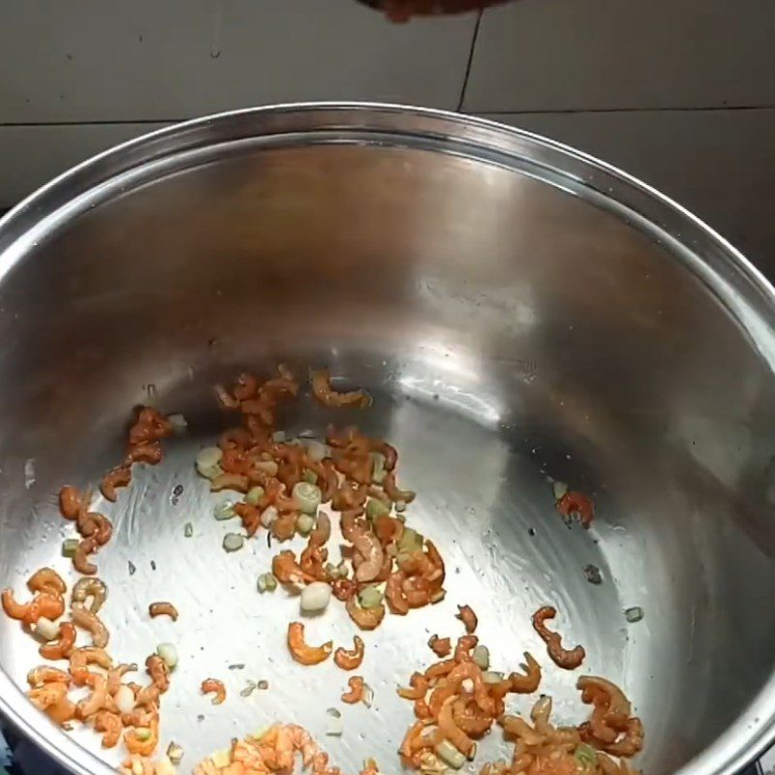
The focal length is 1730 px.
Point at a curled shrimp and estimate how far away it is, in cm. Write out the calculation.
Pixel: (556, 641)
Edge pixels: (536, 611), (574, 668)
Span in the image = √((574 − 536)² + (668 − 611)²) = 69 px
Physical span ≈ 2.3 cm
Distance = focal length × physical span / span in the image = 1730 × 2.3 / 69 = 57.7 cm
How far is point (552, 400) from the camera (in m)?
0.617
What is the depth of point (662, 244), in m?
0.559
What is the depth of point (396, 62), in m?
0.594
